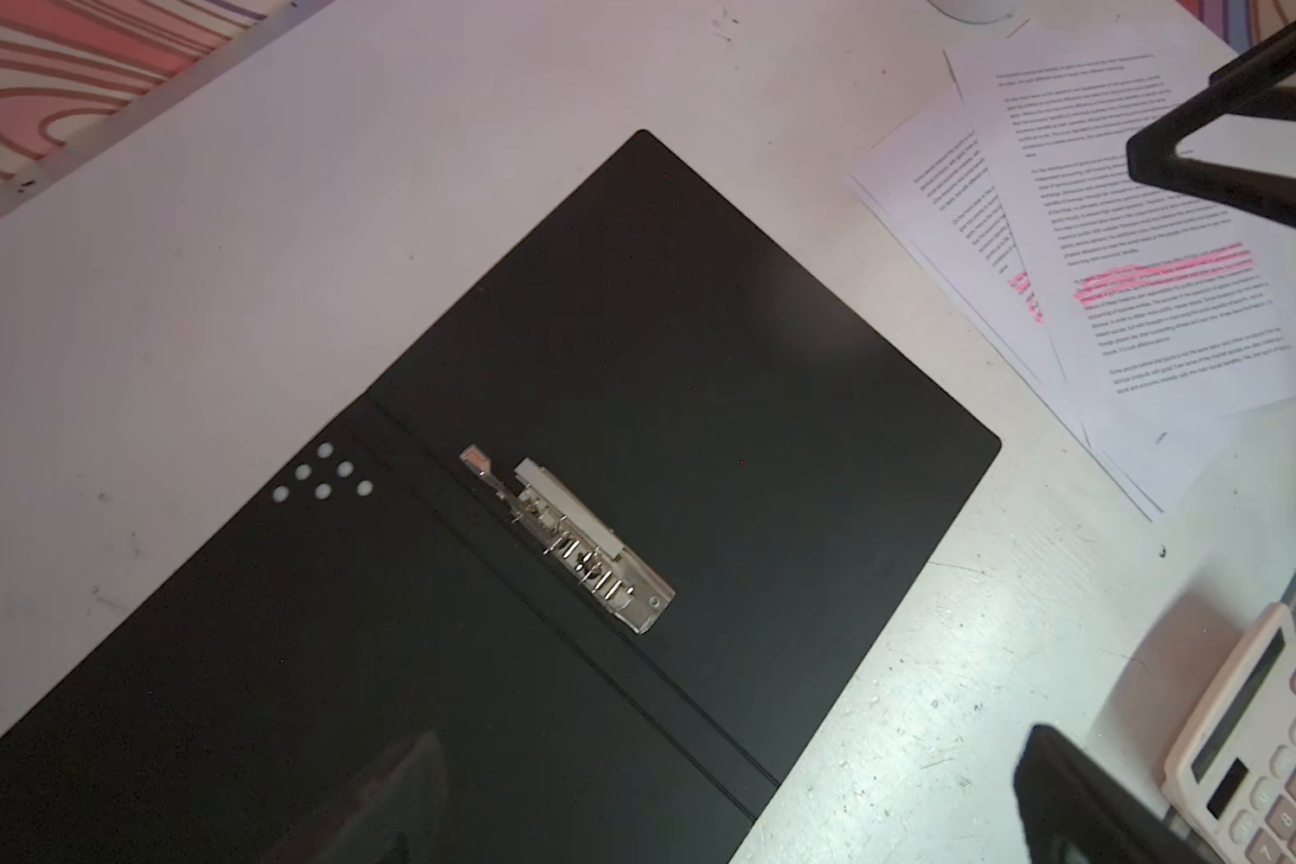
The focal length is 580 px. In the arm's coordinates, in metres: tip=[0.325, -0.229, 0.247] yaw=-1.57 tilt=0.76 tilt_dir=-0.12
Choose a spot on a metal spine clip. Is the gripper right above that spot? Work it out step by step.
Metal spine clip: pixel (625, 586)
Going straight down, the gripper lands at: (667, 668)
Offset right in the image ≈ -0.024 m
Offset up in the image ≈ 0.041 m
Image right, in the arm's axes = (cos(yaw), sin(yaw)) = (cos(-1.57), sin(-1.57)) = (0.001, -1.000)
Image up, in the arm's axes = (-sin(yaw), cos(yaw)) = (1.000, 0.001)
Move = offset right × image right + offset up × image up = -0.024 × (0.001, -1.000) + 0.041 × (1.000, 0.001) = (0.041, 0.024) m
Goal = tip + move = (0.325, -0.229) + (0.041, 0.024) = (0.366, -0.205) m
Length of the move = √(0.041² + 0.024²) = 0.048 m
Lined up (within 0.02 m)? 0.048 ≥ 0.02, so no
